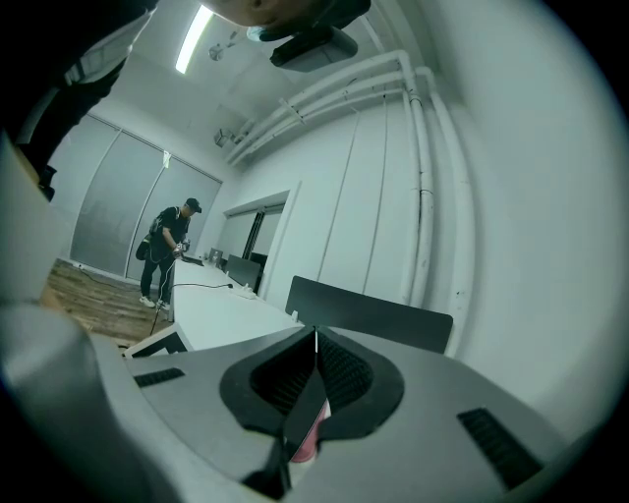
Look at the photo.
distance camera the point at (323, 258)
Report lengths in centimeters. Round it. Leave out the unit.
96
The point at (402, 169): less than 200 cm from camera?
yep
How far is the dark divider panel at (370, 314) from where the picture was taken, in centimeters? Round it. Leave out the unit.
58
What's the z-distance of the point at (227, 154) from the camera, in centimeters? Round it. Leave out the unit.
250
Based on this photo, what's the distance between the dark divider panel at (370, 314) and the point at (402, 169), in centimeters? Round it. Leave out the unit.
86
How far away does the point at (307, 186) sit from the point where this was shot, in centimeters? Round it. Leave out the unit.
127
